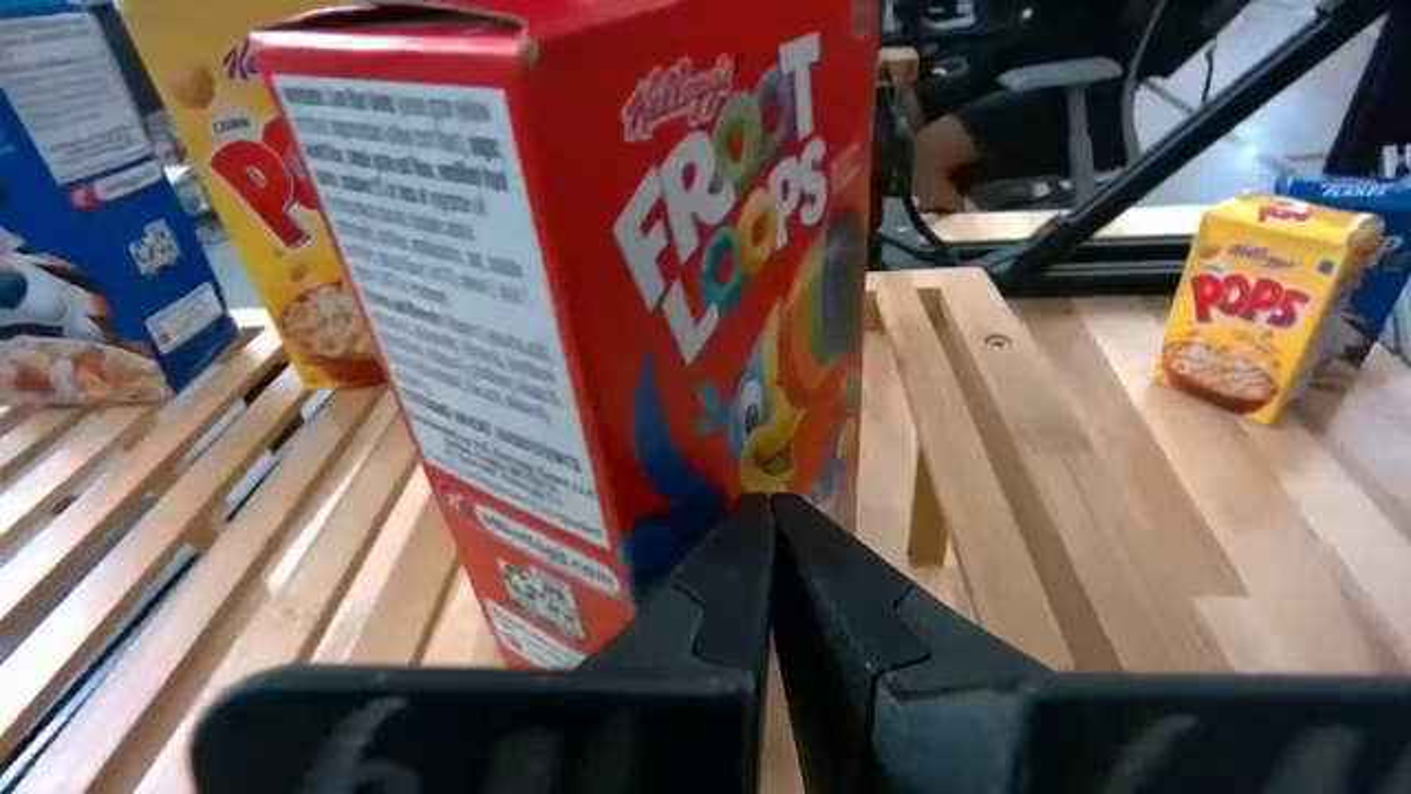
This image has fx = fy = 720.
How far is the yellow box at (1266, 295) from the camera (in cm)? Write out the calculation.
True size ~ 12.6 cm
Edge pixels: (1225, 406), (1301, 204)
Size in the image = sqrt((1301 - 1225)**2 + (406 - 204)**2) = 216 px
Depth = focal length * true size / size in the image = 720 * 12.6 / 216 = 42.0 cm
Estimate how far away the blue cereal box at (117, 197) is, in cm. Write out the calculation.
True size ~ 10.8 cm
Edge pixels: (117, 67), (117, 400)
Size in the image = 400 - 67 = 333 px
Depth = focal length * true size / size in the image = 720 * 10.8 / 333 = 23.4 cm
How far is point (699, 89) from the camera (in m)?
0.084
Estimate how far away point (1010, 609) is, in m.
0.149
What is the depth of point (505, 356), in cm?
8.9
